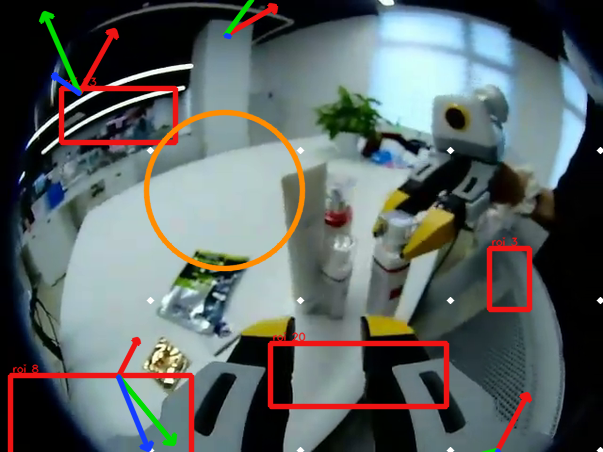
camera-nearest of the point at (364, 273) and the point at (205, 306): the point at (205, 306)
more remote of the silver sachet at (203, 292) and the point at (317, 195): the silver sachet at (203, 292)
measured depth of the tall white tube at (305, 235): 7.1 in
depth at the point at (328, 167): 31.4 in
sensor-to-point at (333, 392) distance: 6.5 in
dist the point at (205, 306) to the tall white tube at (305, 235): 7.5 in
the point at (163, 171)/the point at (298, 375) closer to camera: the point at (298, 375)
